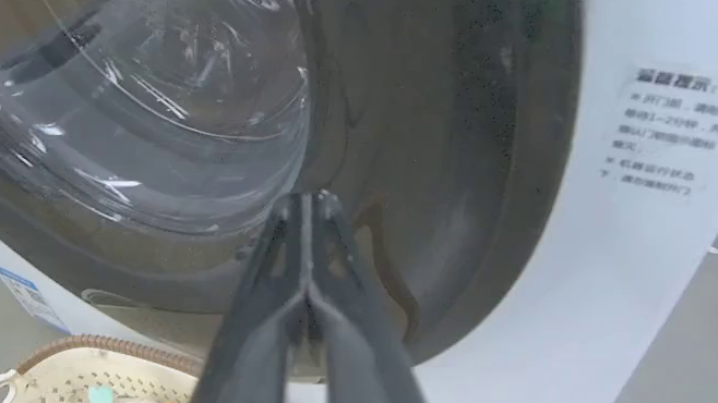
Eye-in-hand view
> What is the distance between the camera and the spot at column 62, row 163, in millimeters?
375 millimeters
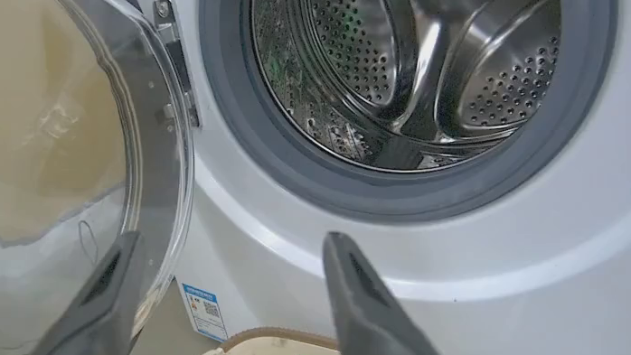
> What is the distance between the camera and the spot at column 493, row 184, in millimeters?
401 millimeters
